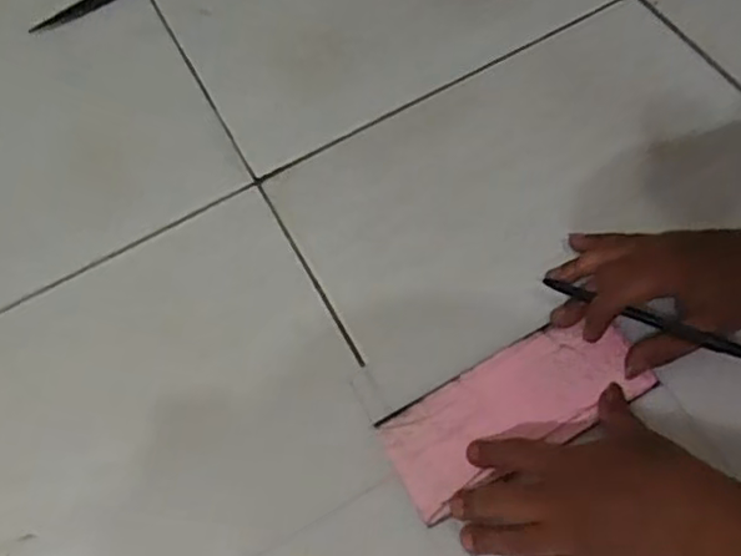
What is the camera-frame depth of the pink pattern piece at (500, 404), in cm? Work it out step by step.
Opposite edges: (400, 478), (626, 338)
Actual span across the view ≈ 18.4 cm
Span in the image = √((626 − 400)² + (478 − 338)²) = 266 px
Focal length ≈ 750 px
Depth = focal length × actual span ÷ span in the image = 750 × 18.4 ÷ 266 = 51.9 cm
